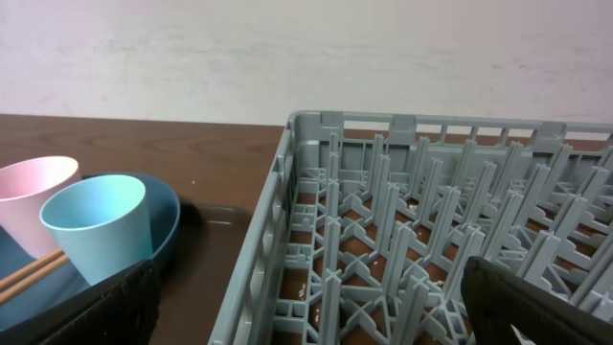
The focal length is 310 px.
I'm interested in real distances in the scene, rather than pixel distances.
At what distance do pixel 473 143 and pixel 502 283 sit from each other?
34.6 cm

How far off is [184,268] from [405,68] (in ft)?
1.53

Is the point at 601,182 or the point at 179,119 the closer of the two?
the point at 601,182

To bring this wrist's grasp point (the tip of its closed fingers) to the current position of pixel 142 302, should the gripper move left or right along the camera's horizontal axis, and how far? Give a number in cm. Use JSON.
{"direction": "left", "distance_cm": 4.8}

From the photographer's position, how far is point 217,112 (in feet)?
2.02

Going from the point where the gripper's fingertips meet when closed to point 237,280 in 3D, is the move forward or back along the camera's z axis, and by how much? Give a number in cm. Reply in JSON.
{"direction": "forward", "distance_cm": 8.2}

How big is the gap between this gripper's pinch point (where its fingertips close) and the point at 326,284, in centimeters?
11.6

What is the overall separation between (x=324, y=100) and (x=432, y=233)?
0.35 metres

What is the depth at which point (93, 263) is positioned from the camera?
247 mm

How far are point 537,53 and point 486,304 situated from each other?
59.1 centimetres

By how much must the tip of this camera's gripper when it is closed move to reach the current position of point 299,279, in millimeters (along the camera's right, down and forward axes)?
(-4, 67, 197)

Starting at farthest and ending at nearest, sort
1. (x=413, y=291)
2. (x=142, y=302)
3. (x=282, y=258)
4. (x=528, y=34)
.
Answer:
(x=528, y=34) → (x=282, y=258) → (x=413, y=291) → (x=142, y=302)

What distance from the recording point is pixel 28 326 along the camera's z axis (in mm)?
63

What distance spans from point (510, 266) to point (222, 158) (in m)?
0.41

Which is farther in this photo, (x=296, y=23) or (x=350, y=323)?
(x=296, y=23)

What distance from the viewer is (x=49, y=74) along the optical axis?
1.991 ft

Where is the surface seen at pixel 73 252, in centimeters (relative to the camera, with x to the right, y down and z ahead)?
(-18.0, 6.4, 24.0)

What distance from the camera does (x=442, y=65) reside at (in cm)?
53.0

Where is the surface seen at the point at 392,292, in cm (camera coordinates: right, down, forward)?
(7.5, 10.3, 26.3)

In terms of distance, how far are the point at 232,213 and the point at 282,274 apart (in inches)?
4.65

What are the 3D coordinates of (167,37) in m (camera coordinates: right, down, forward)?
(-0.244, -0.238, 0.551)

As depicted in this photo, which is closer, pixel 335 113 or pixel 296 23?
pixel 335 113

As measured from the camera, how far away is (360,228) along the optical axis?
331 millimetres

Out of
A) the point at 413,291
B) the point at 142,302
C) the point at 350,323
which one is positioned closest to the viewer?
the point at 142,302

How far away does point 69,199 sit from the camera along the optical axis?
0.27m

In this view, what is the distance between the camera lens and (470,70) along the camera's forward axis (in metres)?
0.53

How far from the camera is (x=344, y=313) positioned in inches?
9.86
